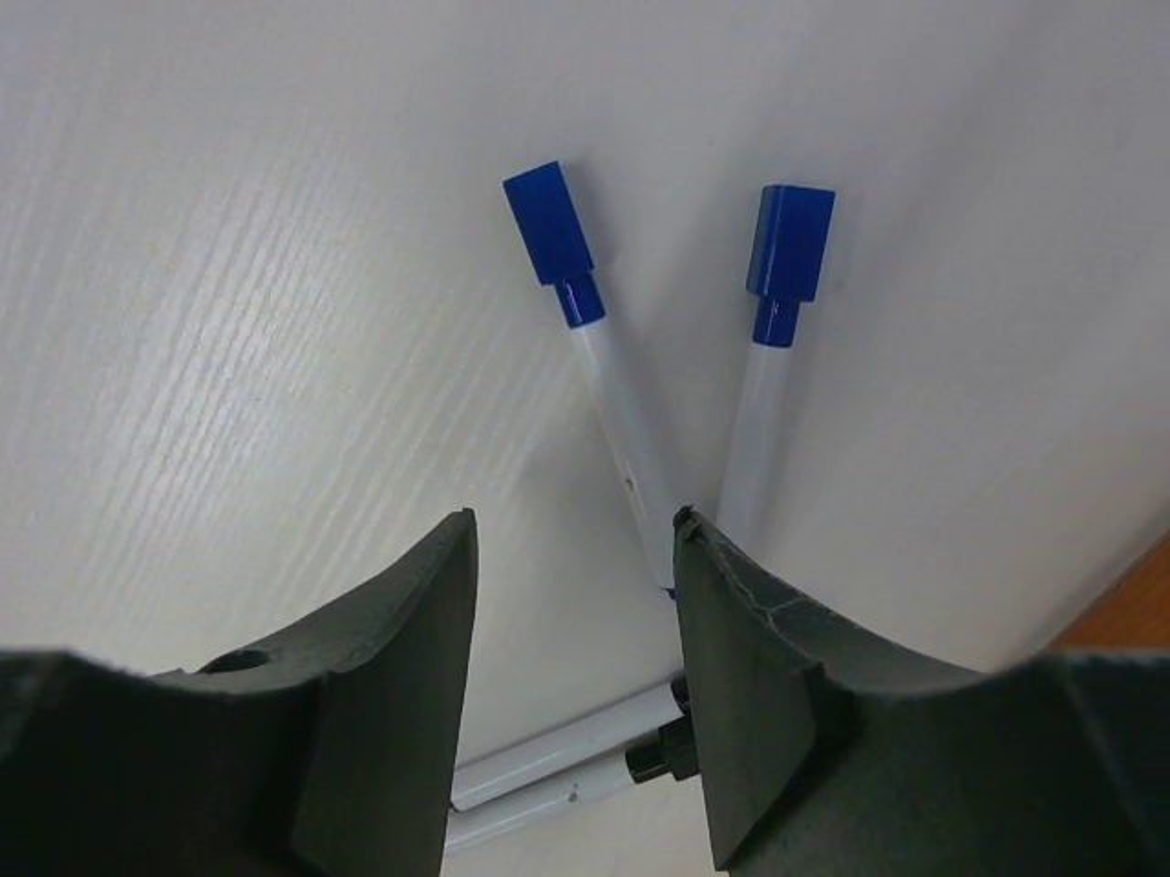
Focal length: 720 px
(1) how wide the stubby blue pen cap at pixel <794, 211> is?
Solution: around 0.014 metres
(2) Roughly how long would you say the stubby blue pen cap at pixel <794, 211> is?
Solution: around 0.023 metres
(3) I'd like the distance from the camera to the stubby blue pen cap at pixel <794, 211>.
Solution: around 0.149 metres
